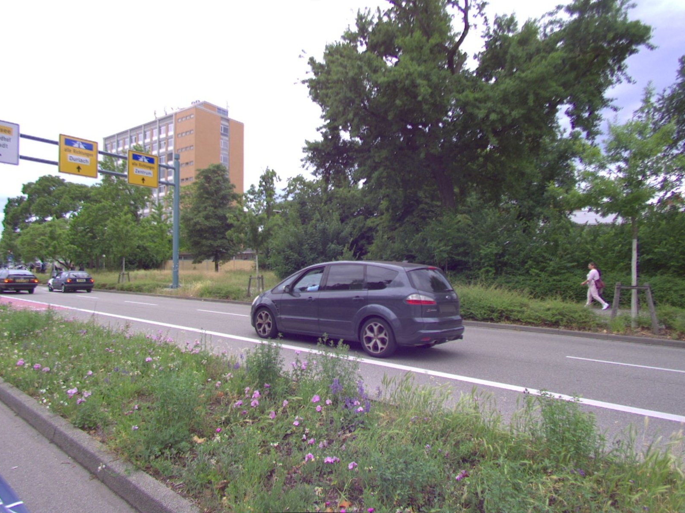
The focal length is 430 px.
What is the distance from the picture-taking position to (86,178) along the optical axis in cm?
1973

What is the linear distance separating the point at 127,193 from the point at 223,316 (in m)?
44.2

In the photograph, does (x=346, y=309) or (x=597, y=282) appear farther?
(x=597, y=282)

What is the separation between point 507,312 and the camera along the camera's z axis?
6.95 meters

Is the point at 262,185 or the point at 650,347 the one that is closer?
the point at 650,347

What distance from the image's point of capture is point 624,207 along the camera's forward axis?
1013 cm

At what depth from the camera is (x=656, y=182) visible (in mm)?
10736

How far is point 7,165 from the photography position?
17.1 metres

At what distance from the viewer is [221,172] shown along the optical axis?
41647mm

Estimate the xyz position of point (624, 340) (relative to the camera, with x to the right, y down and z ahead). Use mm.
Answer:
(6260, 1825, 9908)

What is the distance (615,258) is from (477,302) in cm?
1282

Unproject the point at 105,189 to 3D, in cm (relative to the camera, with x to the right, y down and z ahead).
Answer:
(-2728, -755, 4774)

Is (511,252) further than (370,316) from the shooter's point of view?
Yes

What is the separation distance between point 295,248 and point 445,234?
40.4 ft

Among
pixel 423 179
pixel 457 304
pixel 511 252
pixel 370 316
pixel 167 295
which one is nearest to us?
pixel 457 304

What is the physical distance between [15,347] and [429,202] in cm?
2903

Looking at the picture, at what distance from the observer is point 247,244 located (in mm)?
19218

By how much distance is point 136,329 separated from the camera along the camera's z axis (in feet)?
31.9

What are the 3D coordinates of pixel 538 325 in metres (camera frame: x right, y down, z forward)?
(5.05, 1.75, 11.37)

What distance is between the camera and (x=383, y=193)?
21.4 m

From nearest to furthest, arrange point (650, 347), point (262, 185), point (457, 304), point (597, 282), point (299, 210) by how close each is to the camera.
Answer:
point (457, 304)
point (650, 347)
point (597, 282)
point (299, 210)
point (262, 185)

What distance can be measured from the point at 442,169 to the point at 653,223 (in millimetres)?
9567

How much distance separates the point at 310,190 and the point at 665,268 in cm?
2690
